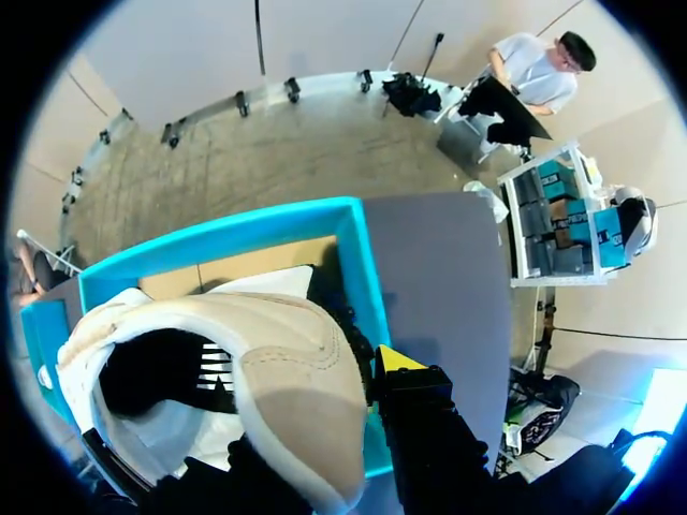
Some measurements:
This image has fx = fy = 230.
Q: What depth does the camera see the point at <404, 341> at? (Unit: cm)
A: 33.7 centimeters
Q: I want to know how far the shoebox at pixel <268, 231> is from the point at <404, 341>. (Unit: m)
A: 0.257 meters
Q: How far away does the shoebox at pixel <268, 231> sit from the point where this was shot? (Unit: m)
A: 0.211 meters
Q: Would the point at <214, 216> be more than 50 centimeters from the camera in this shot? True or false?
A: true
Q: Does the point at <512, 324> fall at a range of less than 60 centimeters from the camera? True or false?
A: false
